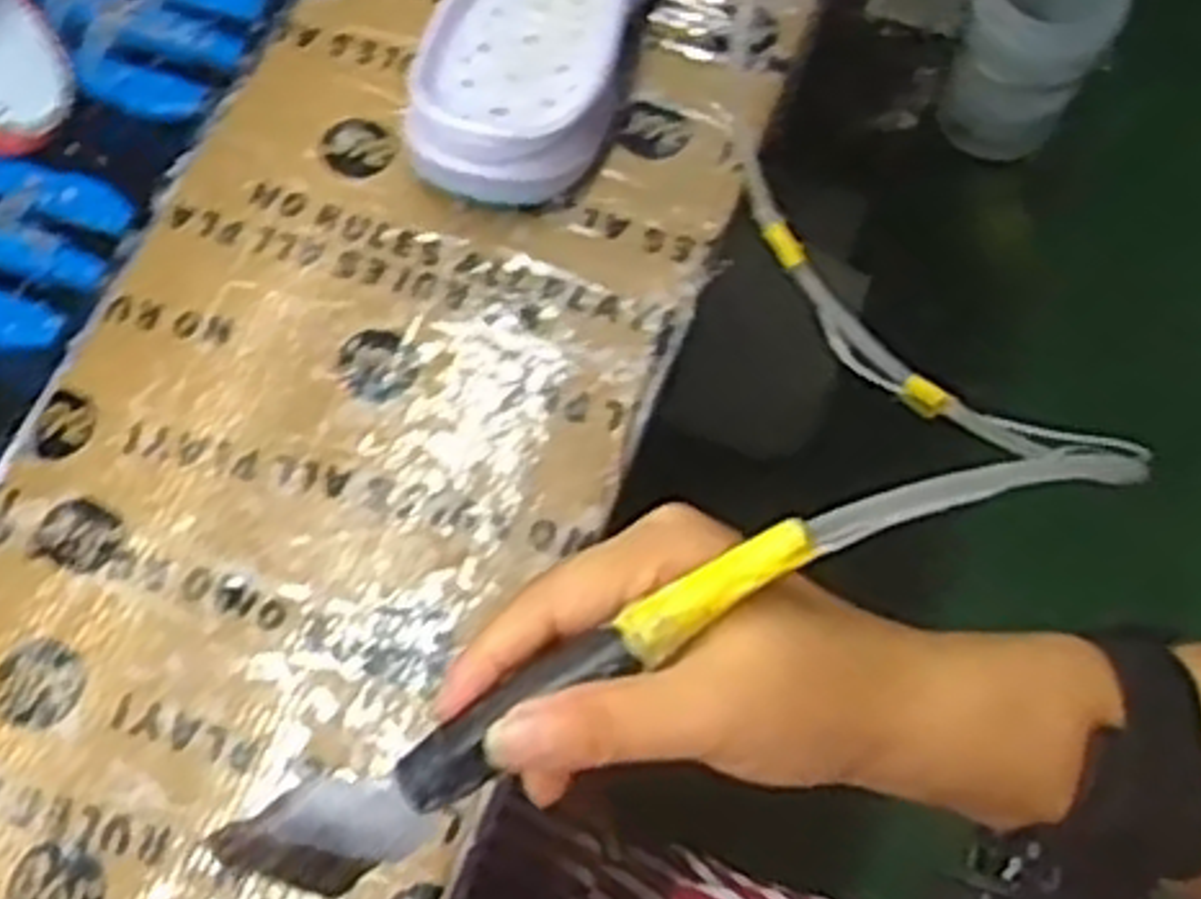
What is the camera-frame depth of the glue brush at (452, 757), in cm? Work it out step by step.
Opposite edges: (251, 873), (817, 549)
Actual size parallel to the image plane ≈ 16.5 cm
Size in pixels = √((817 − 251)² + (873 − 549)²) = 652 px
Focal length ≈ 1440 px
Depth = focal length × actual size ÷ size in pixels = 1440 × 16.5 ÷ 652 = 36.4 cm
